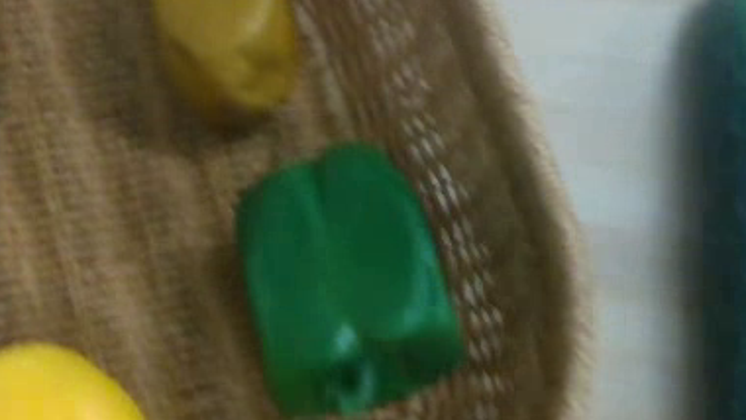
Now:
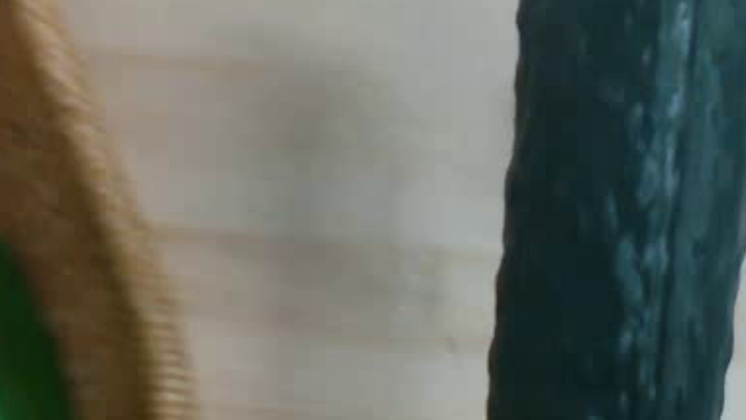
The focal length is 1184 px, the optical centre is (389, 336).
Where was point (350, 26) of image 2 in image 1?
[643, 84]
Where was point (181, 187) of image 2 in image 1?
hidden
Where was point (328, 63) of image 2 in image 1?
[627, 108]
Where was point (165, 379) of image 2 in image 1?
[570, 268]
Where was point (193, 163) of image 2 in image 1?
hidden
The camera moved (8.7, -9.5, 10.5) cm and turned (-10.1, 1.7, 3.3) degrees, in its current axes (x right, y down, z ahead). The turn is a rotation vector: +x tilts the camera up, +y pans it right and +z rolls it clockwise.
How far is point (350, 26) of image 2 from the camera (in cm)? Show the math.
Match in image 1: (643, 84)
Lens distortion: small
Without the rotation = (643, 84) rotated by (10.1, -1.7, -3.3) degrees = (598, -157)
Parallax in x = 598 - 350 = 248 px
Pixels from centre = 598 - 389 = 209 px
Depth = (focal length · move right - pixels from centre · move ahead) / parallax = (1184 · 8.7 - 209 · 10.5) / 248 = (10300.8 - 2194.5) / 248 = 8106.3 / 248 = 32.7 cm
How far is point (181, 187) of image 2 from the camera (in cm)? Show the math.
Match in image 1: hidden, so can't triangulate
Depth ≈ 32.7 cm
